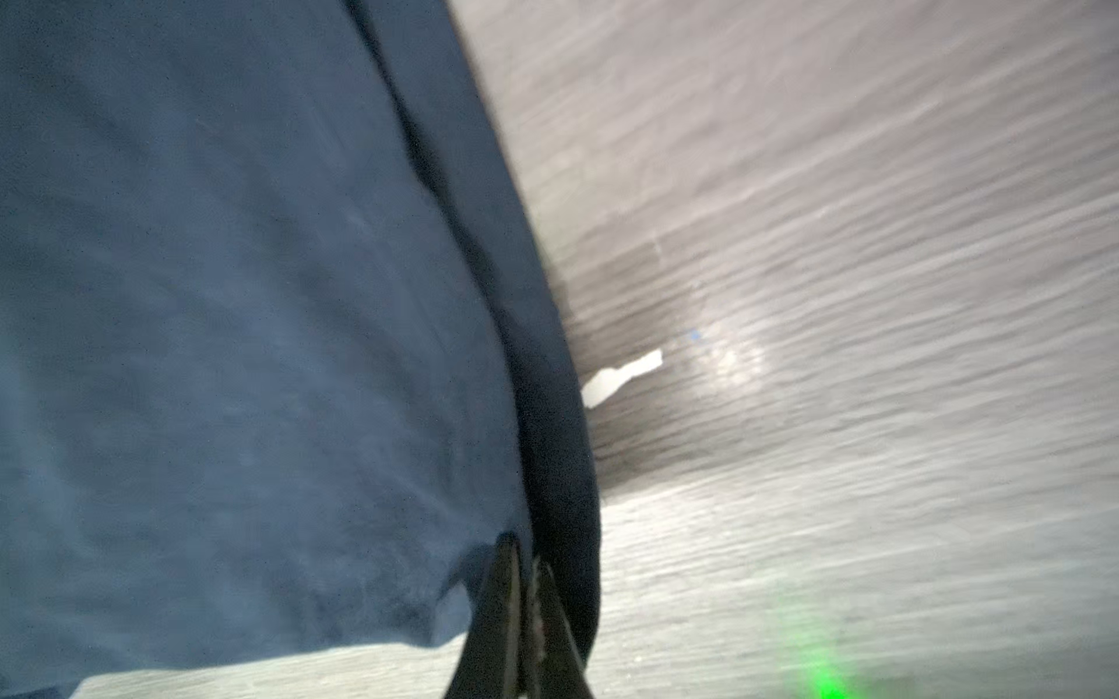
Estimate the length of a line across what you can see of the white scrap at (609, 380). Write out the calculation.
Physical size ≈ 2.3 cm
Opposite edges: (582, 398), (660, 349)
Size in the image = √((660 - 582)² + (398 - 349)²) = 92 px
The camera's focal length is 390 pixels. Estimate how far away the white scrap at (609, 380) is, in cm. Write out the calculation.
Depth = focal length · physical size / size in the image = 390 · 2.3 / 92 = 9.7 cm
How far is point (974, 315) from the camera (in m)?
0.08
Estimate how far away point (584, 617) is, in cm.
11.1
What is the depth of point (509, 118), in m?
0.08
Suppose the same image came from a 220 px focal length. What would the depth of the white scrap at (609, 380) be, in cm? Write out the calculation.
Depth = focal length · physical size / size in the image = 220 · 2.3 / 92 = 5.5 cm
